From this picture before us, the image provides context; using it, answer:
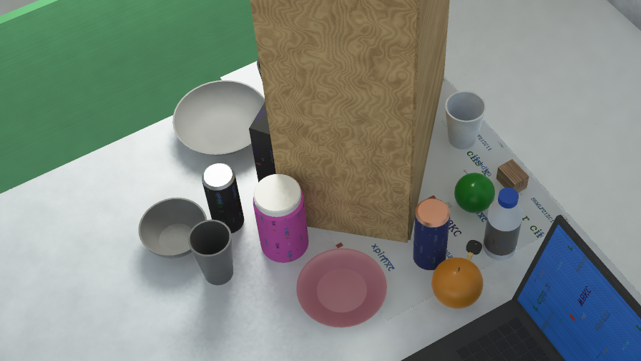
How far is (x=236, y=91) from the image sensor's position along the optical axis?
5.803 feet

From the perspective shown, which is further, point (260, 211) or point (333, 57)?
point (260, 211)

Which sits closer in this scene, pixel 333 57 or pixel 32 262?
pixel 333 57

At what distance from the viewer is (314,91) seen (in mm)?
1332

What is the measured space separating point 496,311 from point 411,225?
0.196 meters

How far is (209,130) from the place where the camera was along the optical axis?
5.732 ft

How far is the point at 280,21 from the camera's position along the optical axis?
123.6 centimetres

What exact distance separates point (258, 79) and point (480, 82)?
1253 mm

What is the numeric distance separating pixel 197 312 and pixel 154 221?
182 millimetres

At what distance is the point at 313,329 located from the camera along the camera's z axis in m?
1.505

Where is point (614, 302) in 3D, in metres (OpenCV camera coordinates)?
(0.397, 0.165, 1.309)

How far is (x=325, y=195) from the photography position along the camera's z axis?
1531 mm

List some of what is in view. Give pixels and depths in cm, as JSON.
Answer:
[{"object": "bowl", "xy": [217, 117], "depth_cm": 176.4}, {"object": "jar", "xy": [280, 218], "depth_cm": 147.4}, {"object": "block", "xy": [512, 176], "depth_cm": 161.5}, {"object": "cup", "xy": [464, 111], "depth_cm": 169.0}]

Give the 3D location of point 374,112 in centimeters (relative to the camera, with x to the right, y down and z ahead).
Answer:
(7.5, -9.4, 133.9)

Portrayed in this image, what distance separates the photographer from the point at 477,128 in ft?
5.418

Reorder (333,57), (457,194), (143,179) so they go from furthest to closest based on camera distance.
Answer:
(143,179) → (457,194) → (333,57)

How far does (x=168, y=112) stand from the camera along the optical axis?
2.203 metres

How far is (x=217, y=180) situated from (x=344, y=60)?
352mm
